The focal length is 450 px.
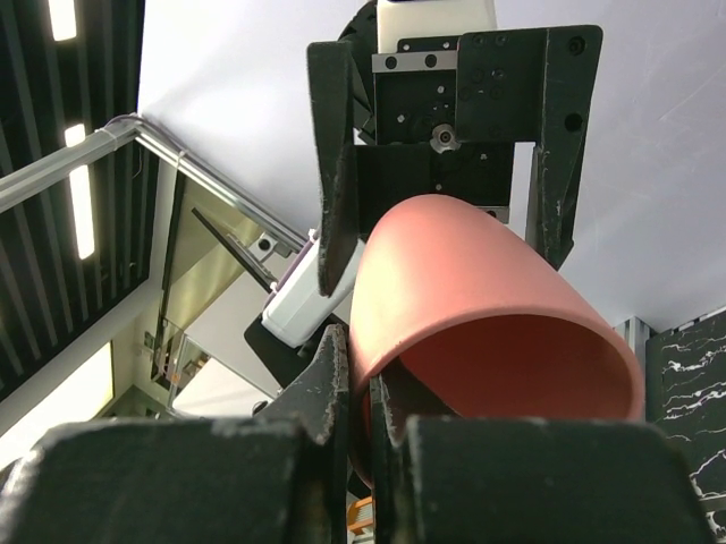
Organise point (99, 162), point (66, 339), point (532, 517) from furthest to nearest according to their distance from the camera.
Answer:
point (66, 339) > point (99, 162) > point (532, 517)

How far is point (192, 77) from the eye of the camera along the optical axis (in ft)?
2.43

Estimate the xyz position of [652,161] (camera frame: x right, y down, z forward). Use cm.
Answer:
(34.5, -14.0, 53.1)

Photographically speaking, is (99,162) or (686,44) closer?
(686,44)

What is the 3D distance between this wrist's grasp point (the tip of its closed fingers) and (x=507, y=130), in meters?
0.13

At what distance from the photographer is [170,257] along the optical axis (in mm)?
3646

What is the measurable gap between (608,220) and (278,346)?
1.538 feet

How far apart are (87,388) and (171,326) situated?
34.55 inches

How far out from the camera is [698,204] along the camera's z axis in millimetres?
539

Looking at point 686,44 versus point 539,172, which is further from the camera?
point 686,44

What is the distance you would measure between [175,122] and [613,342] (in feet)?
2.92

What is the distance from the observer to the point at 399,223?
163 millimetres

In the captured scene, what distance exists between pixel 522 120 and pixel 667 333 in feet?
1.81

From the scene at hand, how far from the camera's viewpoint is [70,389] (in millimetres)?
3419

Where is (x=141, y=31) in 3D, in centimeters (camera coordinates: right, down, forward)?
(-109.2, -118.7, 212.0)

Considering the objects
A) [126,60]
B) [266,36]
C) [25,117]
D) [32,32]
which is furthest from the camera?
[126,60]

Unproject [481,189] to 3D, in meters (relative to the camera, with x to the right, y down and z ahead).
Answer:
(0.062, -0.048, 0.242)

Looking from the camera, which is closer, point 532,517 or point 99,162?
point 532,517

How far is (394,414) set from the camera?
0.08 m

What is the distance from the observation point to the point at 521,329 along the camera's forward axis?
0.15 meters

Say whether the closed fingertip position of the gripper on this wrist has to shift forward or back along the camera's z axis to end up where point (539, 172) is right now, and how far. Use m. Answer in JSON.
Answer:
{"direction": "forward", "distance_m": 0.035}

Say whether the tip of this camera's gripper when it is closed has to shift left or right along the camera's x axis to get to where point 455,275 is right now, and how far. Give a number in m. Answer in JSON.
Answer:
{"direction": "right", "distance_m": 0.024}

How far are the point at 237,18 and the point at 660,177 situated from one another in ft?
2.00

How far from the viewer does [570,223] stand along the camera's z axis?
0.17 m

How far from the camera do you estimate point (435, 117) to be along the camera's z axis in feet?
0.76

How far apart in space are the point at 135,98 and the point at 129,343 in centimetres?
264.6

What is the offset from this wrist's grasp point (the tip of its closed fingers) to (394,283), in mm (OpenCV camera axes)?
(9, -17, -26)
